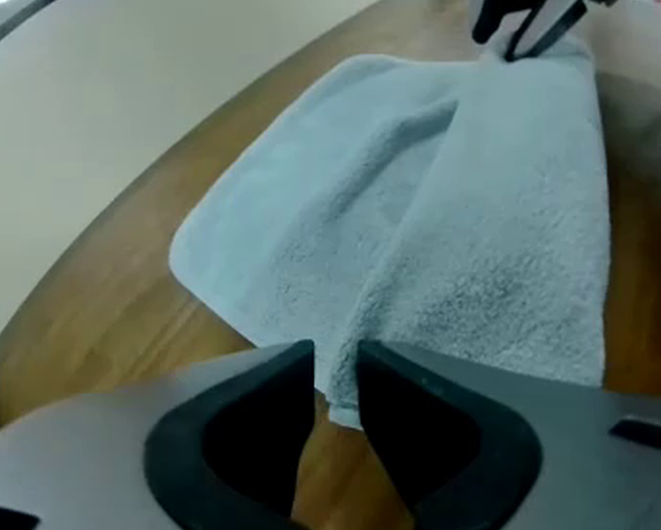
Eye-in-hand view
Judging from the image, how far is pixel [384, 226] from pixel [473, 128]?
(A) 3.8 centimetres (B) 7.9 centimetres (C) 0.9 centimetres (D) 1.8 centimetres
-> (B) 7.9 centimetres
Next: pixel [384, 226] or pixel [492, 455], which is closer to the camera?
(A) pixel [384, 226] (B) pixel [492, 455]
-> (B) pixel [492, 455]
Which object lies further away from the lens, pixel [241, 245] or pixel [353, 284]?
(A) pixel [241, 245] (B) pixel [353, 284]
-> (A) pixel [241, 245]
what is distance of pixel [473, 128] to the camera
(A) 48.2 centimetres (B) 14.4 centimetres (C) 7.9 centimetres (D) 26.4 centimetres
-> (B) 14.4 centimetres
